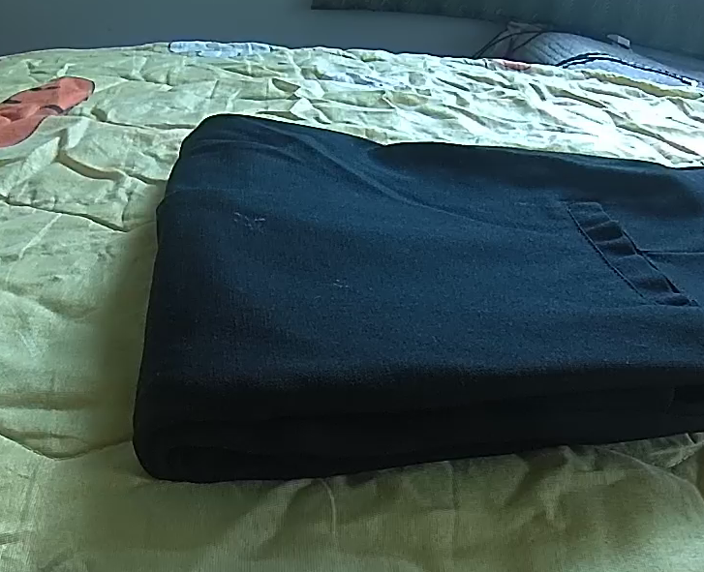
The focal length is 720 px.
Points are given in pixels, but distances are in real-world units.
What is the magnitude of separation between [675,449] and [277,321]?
0.124 meters

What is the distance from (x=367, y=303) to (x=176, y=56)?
1.885 feet

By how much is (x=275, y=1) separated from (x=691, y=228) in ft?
4.302

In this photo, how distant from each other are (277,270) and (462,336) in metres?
0.057

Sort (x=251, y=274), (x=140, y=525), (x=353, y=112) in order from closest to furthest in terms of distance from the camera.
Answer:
(x=140, y=525) < (x=251, y=274) < (x=353, y=112)

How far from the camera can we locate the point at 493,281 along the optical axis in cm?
22.8

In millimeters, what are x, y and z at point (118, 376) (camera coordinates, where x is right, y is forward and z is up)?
(-70, 207, -26)

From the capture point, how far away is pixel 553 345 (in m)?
0.187

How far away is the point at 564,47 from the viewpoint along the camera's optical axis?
1211mm

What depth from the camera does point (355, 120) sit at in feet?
1.606

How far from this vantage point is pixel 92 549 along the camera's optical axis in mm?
149

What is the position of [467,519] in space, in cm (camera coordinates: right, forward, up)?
(2.9, 16.8, -5.6)

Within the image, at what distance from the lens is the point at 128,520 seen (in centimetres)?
15.8

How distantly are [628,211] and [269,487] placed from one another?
0.204 m

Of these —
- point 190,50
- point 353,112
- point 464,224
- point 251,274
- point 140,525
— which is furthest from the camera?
point 190,50

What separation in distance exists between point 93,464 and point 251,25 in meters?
1.413

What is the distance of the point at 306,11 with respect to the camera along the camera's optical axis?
1.435m

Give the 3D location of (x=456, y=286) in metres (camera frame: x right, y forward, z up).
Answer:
(0.032, 0.221, 0.000)

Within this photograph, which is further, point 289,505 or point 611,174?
point 611,174

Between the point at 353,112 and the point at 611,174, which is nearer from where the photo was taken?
the point at 611,174

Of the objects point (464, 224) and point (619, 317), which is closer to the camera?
point (619, 317)

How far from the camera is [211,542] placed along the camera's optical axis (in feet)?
0.507

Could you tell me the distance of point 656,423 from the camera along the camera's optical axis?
0.194 m
